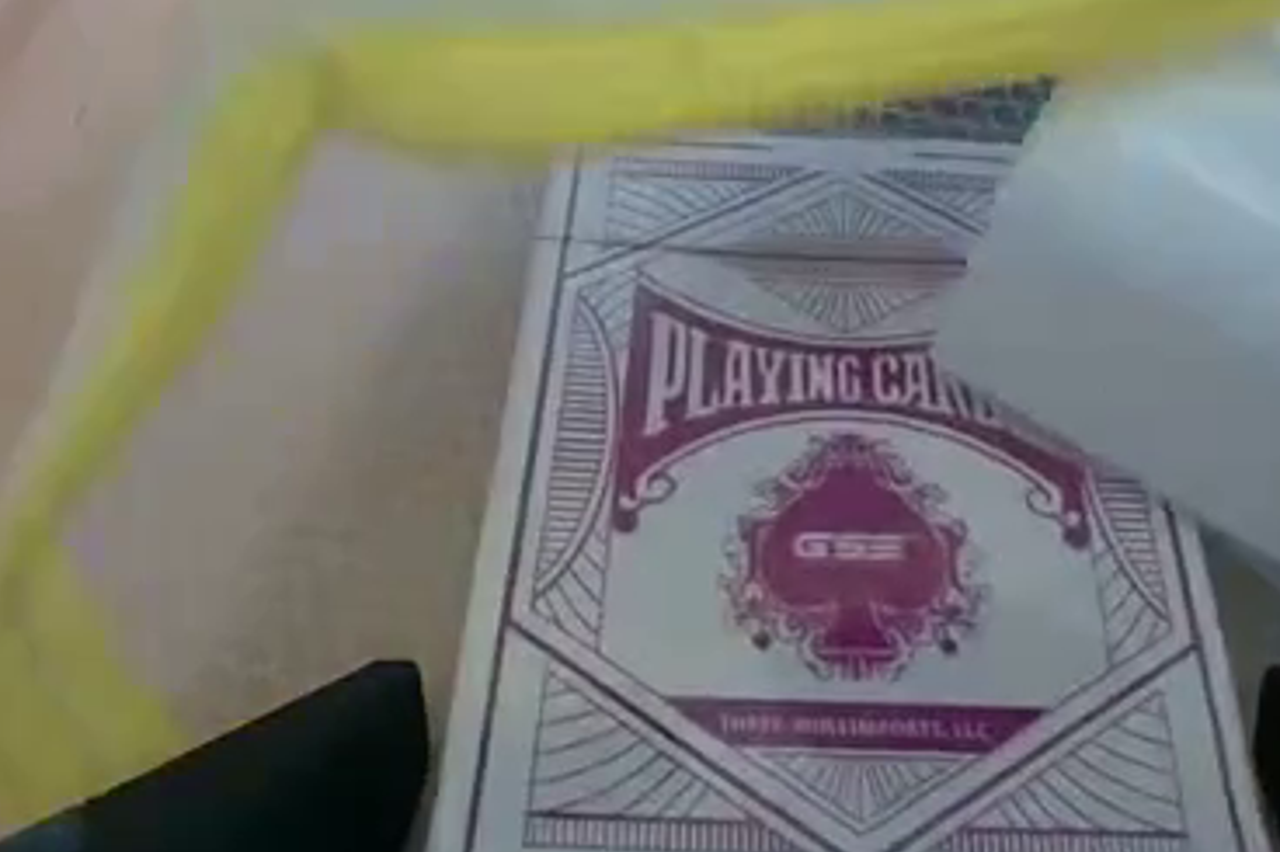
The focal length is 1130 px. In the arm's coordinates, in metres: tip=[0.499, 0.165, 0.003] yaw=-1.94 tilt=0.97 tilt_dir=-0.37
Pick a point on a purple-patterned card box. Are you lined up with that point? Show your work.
Purple-patterned card box: at (846, 738)
Where the gripper would land, going straight down: (881, 727)
Gap right in the image ≈ -0.004 m
Gap up in the image ≈ -0.004 m
Image right, in the arm's axes = (cos(yaw), sin(yaw)) = (cos(-1.94), sin(-1.94)) = (-0.361, -0.933)
Image up, in the arm's axes = (-sin(yaw), cos(yaw)) = (0.933, -0.361)
Move = gap right × image right + gap up × image up = -0.004 × (-0.361, -0.933) + (-0.004) × (0.933, -0.361) = (-0.002, 0.005) m
Target = tip + move = (0.499, 0.165) + (-0.002, 0.005) = (0.497, 0.170) m
Length of the move = √((-0.002)² + 0.005²) = 0.005 m
Lined up (within 0.02 m)? 0.005 < 0.02, so yes
